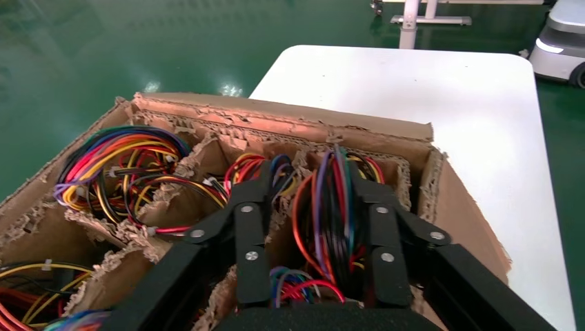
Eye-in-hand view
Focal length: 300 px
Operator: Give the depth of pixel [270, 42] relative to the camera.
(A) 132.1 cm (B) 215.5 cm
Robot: (B)
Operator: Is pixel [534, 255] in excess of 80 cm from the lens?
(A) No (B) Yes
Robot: (A)
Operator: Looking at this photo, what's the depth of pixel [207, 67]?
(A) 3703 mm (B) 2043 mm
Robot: (B)
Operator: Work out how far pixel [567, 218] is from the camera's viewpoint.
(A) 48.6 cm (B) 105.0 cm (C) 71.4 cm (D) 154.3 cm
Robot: (B)
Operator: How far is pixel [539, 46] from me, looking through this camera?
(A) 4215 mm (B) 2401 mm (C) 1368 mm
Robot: (C)
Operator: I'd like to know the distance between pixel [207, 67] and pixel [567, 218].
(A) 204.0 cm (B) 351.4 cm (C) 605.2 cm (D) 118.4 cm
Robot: (A)
